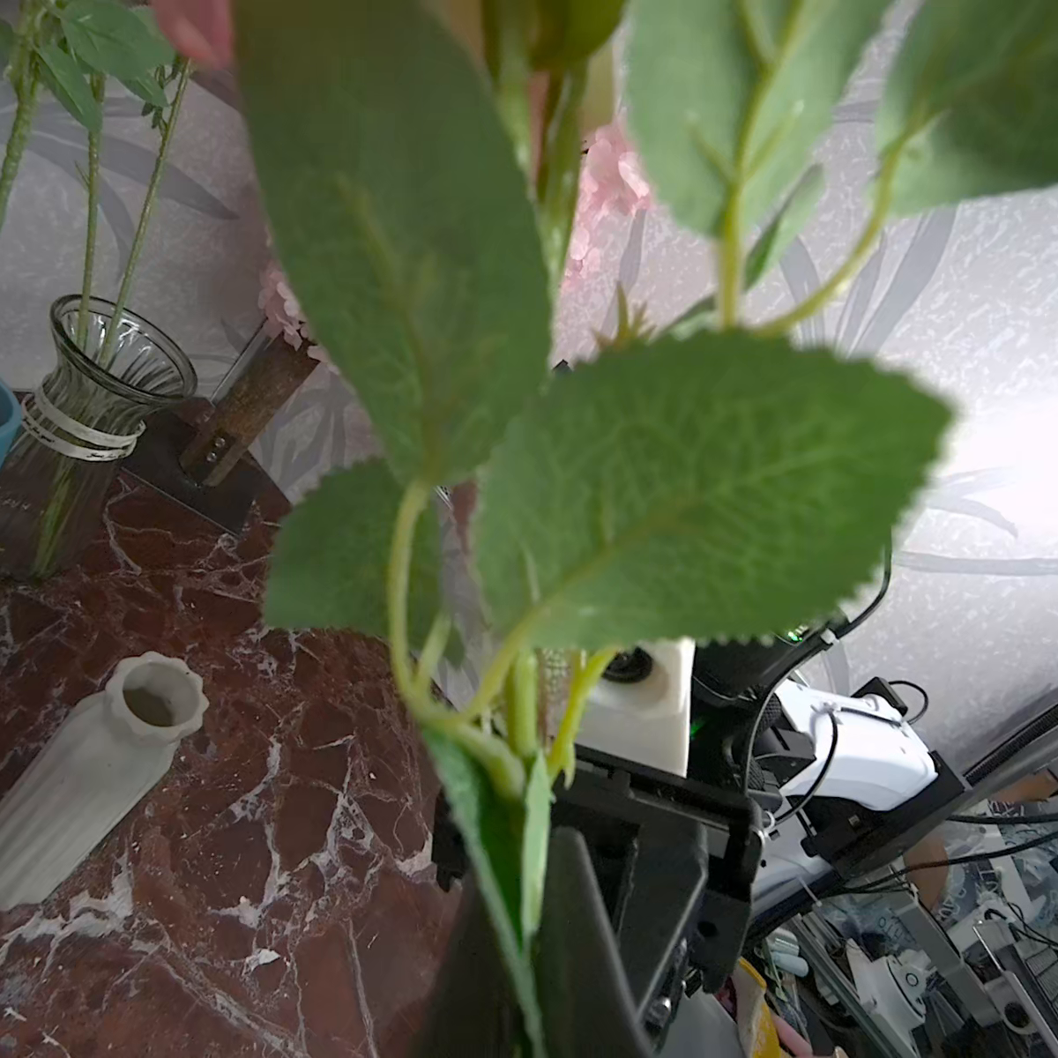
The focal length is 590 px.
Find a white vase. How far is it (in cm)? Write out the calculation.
Pixel: (104, 758)
Opposite edges: (42, 750), (121, 819)
Apparent size = √((121 − 42)² + (819 − 750)²) = 105 px
Physical size ≈ 5.5 cm
Distance from the camera = focal length × physical size / apparent size = 590 × 5.5 / 105 = 30.9 cm
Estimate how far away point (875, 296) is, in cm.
67.8
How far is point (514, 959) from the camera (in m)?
0.06
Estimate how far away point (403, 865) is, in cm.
60.2
